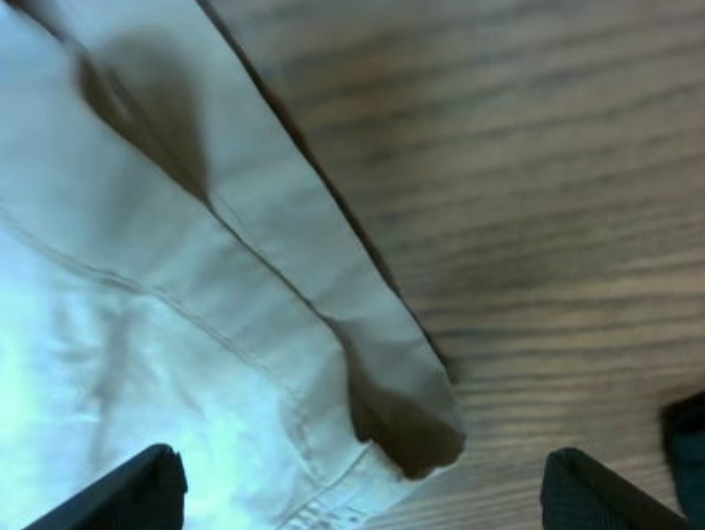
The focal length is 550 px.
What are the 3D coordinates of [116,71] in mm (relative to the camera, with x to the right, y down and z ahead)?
(-59, -48, 136)

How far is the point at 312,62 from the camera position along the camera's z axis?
0.137m

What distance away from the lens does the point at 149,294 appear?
161 millimetres

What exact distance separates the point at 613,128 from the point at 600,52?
20mm

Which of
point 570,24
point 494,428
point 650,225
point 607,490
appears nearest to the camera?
point 607,490

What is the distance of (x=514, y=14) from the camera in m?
0.134

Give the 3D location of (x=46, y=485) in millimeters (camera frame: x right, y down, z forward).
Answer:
(-106, 76, 187)

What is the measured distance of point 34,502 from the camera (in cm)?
19.0

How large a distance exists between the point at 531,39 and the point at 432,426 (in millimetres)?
124

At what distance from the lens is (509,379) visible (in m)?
0.179

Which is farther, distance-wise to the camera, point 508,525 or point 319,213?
point 508,525

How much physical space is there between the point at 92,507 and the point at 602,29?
0.485 feet

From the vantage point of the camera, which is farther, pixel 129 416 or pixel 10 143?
pixel 129 416

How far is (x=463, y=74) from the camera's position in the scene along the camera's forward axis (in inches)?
5.49

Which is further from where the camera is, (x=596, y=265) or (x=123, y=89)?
(x=596, y=265)

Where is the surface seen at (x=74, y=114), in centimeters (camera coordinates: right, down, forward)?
(-7.0, -3.8, 13.8)

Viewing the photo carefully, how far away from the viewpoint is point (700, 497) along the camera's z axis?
0.638 ft

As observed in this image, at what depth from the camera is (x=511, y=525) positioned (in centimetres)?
20.7

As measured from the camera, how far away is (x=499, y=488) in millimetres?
199

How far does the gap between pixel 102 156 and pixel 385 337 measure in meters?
0.095

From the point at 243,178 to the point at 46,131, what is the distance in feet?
0.166

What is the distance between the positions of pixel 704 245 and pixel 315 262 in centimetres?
11.7

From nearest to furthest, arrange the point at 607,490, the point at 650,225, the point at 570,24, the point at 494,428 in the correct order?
the point at 607,490
the point at 570,24
the point at 650,225
the point at 494,428
